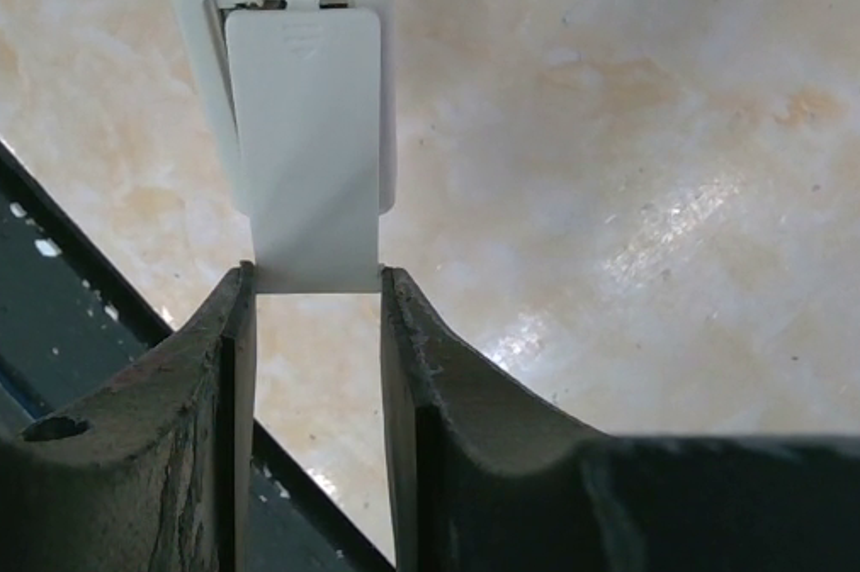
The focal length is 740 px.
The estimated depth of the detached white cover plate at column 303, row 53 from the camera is 119 mm.
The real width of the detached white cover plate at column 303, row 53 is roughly 25 mm.
